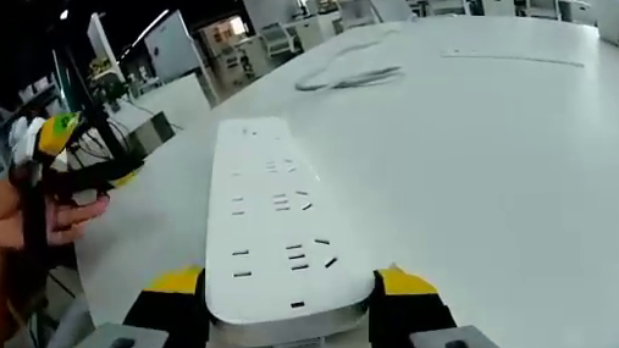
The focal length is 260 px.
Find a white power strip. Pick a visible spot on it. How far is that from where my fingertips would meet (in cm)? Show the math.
Where the fingertips would meet: at (311, 261), depth ≈ 12.8 cm
White power strip: at (288, 280), depth ≈ 9.0 cm
Ahead = object depth - fingertip depth = 9.0 - 12.8 = -3.8 cm
Right of the fingertips ≈ -1.2 cm
Down from the fingertips ≈ -0.8 cm
Total distance = √(ahead² + right² + down²) = √((-3.8)² + (-1.2)² + (-0.8)²) = 4.1 cm
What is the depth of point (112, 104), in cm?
242.2
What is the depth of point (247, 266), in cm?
9.7
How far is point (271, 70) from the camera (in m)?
4.101
